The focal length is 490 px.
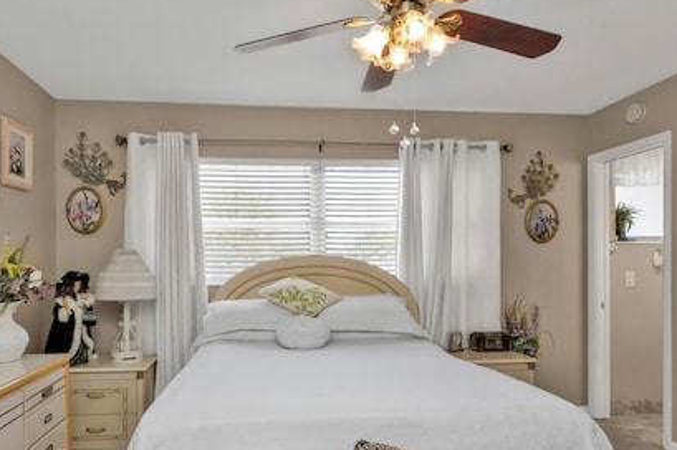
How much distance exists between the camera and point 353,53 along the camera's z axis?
9.90 ft

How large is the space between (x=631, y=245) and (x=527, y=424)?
311 cm

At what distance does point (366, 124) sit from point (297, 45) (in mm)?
1276

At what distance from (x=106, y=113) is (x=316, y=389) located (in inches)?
114

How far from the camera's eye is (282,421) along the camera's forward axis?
5.81 feet

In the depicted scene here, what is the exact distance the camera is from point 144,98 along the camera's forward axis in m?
3.76

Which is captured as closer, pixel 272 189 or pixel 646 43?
pixel 646 43

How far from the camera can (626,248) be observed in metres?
4.32

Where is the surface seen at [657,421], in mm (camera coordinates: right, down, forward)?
(2614, 1614, 3969)

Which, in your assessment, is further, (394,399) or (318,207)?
(318,207)

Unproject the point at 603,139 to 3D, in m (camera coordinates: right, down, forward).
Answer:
(2.15, -0.68, 4.11)

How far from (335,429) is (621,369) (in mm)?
3467

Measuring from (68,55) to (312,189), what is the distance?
187 centimetres

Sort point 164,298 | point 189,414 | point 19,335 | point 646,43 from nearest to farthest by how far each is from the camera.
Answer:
point 189,414 < point 19,335 < point 646,43 < point 164,298

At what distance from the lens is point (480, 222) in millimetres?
4018

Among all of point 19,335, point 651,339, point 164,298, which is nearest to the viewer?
point 19,335

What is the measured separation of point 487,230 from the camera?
13.2 ft

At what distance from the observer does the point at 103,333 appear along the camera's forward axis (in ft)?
12.1

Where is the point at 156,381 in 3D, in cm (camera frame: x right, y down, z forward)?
(-136, 117, 355)

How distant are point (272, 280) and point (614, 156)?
9.42ft

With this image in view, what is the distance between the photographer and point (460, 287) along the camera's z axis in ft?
12.9

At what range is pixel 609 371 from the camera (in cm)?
410

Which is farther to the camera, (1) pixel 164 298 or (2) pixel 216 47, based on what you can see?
(1) pixel 164 298
